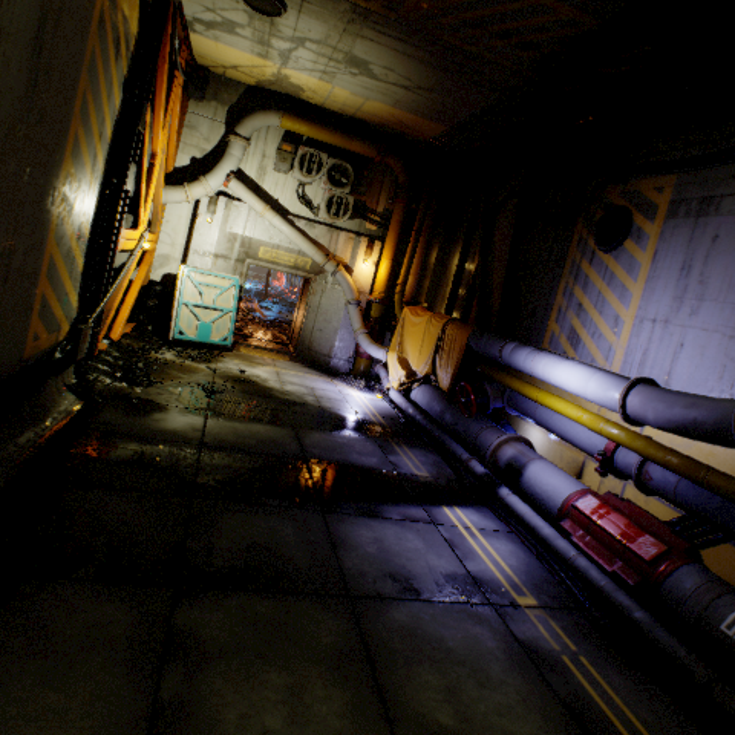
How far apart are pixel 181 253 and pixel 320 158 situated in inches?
182

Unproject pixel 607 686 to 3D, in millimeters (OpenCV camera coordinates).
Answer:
(2018, 2658, 4408)

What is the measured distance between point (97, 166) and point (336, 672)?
21.6ft

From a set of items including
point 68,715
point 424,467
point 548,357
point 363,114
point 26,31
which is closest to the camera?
point 68,715

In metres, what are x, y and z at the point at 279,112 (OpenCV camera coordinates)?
(-2.34, -6.77, 12.35)

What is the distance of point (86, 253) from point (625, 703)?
7.99 m

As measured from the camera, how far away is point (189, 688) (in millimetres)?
3365

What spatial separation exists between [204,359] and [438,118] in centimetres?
824

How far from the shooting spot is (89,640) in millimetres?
3509

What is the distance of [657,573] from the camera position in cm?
538

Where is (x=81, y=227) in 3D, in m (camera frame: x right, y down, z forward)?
(-3.86, -1.91, 6.47)

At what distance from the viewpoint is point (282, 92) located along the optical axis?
12530 millimetres

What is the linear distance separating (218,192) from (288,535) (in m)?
10.6

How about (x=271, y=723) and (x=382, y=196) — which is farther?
(x=382, y=196)

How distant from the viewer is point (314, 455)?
7760mm

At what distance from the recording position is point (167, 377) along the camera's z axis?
9760mm

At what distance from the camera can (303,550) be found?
5195mm

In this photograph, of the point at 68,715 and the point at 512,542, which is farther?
the point at 512,542

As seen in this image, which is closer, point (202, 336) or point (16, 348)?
point (16, 348)

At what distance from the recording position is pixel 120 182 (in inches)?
314

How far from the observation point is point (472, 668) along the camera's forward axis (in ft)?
13.8

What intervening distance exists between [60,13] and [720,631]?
27.3ft

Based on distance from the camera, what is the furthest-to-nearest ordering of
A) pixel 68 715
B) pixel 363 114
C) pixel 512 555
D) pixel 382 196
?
pixel 382 196
pixel 363 114
pixel 512 555
pixel 68 715
